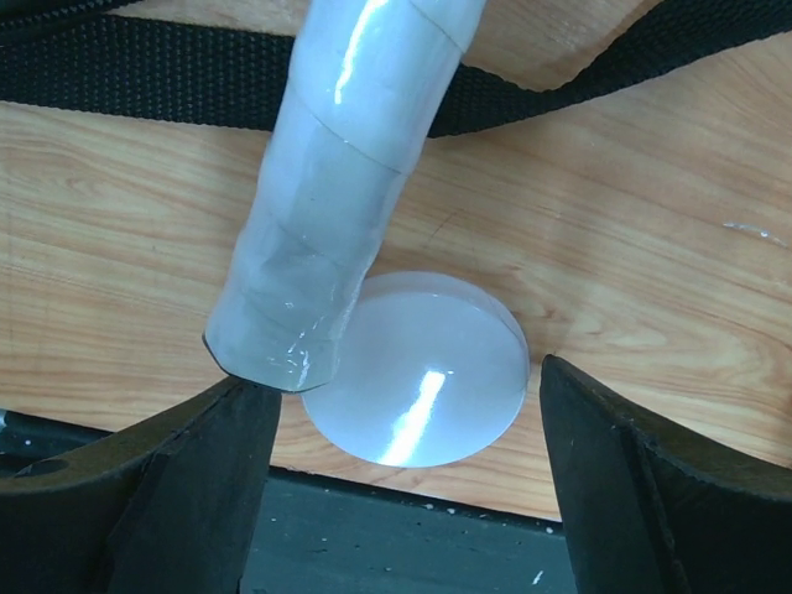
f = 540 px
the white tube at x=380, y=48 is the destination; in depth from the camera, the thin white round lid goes closer
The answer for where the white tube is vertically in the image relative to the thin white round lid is up.
